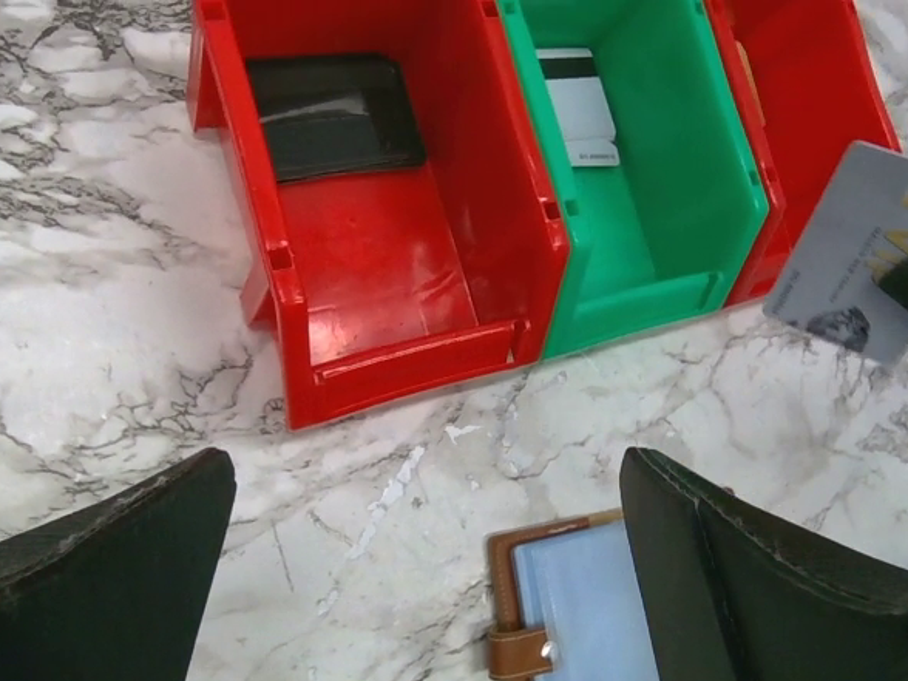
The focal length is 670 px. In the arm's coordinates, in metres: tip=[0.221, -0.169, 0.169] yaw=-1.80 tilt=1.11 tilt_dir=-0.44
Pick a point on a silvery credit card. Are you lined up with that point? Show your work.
Silvery credit card: at (904, 209)
Where the gripper would land, going straight down: (300, 487)
Gap right in the picture ≈ 0.163 m
Gap up in the picture ≈ 0.087 m
Picture right, in the arm's axes = (cos(yaw), sin(yaw)) = (cos(-1.80), sin(-1.80)) = (-0.227, -0.974)
Picture up, in the arm's axes = (-sin(yaw), cos(yaw)) = (0.974, -0.227)
Move = gap right · picture right + gap up · picture up = 0.163 · (-0.227, -0.974) + 0.087 · (0.974, -0.227) = (0.048, -0.179) m
Target = tip + move = (0.221, -0.169) + (0.048, -0.179) = (0.269, -0.348) m
Length of the move = √(0.048² + (-0.179)²) = 0.185 m
Lined up (within 0.02 m)? 0.185 ≥ 0.02, so no
